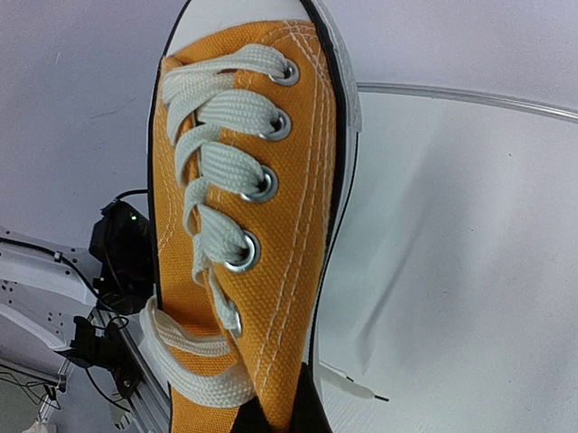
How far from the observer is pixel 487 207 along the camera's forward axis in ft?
1.16

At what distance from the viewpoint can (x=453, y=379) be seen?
0.28 metres

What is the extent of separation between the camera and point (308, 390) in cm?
7.4

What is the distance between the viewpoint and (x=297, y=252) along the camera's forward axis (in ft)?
0.25

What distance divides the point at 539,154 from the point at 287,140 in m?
0.46

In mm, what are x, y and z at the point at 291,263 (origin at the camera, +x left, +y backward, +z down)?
(-2, -75, 11)

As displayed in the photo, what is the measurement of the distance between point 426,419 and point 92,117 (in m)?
0.78

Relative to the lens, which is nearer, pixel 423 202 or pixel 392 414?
pixel 392 414

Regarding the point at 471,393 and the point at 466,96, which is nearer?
the point at 471,393

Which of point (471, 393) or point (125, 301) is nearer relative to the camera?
point (471, 393)

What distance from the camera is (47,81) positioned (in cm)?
46.9

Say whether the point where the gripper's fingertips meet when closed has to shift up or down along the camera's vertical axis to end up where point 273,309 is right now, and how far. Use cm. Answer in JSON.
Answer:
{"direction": "up", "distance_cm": 2.9}

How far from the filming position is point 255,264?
0.07m

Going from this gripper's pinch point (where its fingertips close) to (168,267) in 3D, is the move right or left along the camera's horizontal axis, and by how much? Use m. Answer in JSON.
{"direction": "left", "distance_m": 0.044}

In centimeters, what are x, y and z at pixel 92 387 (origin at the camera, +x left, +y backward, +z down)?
(44.2, -55.7, 39.7)

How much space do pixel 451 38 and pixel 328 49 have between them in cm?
48.8

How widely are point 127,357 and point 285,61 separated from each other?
64.6 cm

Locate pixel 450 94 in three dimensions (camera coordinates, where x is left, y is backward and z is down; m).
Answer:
(-0.306, -0.482, -0.225)

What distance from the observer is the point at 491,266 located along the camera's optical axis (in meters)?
0.32

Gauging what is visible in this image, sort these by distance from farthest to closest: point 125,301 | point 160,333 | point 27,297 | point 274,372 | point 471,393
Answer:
point 27,297 → point 125,301 → point 471,393 → point 160,333 → point 274,372

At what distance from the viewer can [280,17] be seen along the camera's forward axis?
0.302 feet

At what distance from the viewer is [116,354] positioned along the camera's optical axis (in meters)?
0.53

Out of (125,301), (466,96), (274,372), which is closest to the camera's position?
(274,372)

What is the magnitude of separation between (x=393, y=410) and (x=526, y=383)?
0.15m

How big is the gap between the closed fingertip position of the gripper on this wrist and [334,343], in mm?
309

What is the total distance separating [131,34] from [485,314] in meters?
0.82

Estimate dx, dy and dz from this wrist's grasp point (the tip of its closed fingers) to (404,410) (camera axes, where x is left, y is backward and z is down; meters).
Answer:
(-0.135, -0.191, 0.167)
